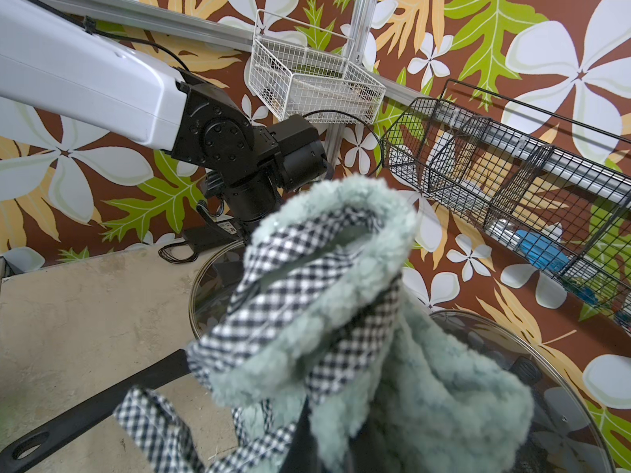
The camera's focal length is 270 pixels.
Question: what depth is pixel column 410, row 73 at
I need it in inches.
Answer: 23.2

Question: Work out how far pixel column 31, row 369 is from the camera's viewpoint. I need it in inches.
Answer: 15.7

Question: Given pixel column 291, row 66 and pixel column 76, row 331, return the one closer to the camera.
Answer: pixel column 76, row 331

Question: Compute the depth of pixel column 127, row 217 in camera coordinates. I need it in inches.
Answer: 24.0

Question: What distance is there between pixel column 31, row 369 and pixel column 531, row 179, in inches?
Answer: 32.6

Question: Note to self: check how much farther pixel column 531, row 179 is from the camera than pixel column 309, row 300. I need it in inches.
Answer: 15.2

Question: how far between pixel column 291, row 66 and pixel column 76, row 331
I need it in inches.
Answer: 24.3

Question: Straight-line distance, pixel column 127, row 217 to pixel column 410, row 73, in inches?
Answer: 27.5

